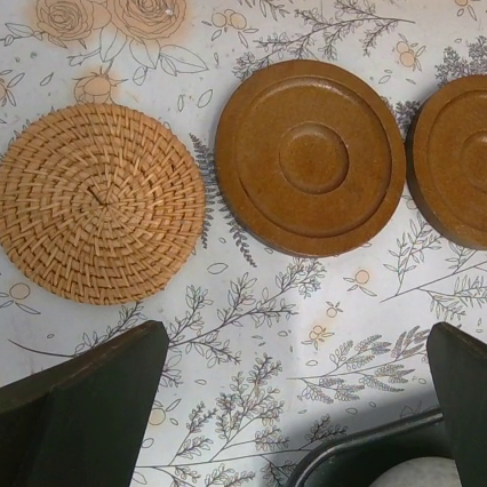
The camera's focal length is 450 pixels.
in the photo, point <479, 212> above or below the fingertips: above
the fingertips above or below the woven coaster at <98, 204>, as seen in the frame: below
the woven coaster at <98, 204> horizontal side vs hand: left
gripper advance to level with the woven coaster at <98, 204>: 8.5 cm
